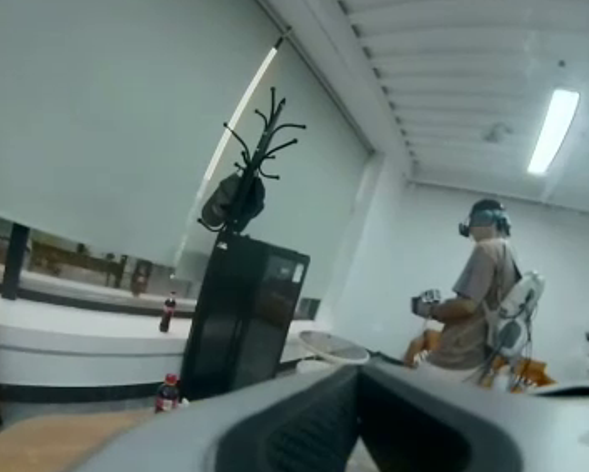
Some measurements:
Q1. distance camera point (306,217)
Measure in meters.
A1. 2.206

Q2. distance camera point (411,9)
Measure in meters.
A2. 1.228

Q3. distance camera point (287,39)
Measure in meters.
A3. 1.580

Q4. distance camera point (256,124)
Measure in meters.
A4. 1.621

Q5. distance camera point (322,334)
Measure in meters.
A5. 2.033

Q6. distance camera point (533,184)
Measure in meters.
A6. 2.235

